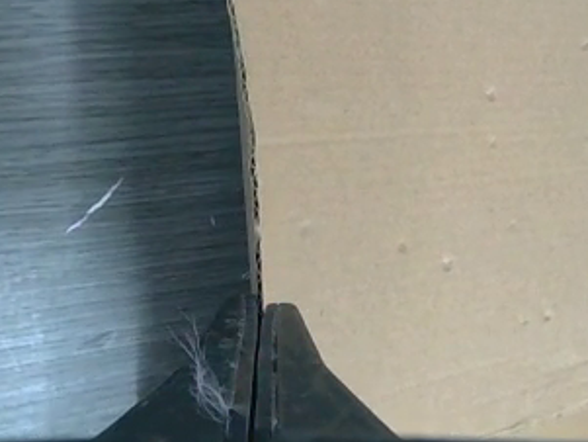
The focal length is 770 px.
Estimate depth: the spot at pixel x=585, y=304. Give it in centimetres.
29.3 centimeters
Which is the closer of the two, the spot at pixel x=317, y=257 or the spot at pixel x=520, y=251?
the spot at pixel x=317, y=257
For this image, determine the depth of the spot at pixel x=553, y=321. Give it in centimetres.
28.6 centimeters
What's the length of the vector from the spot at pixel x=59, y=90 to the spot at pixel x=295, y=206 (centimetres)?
8.2 centimeters
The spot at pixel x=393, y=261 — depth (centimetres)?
25.3 centimeters
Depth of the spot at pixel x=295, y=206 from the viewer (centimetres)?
23.6 centimeters
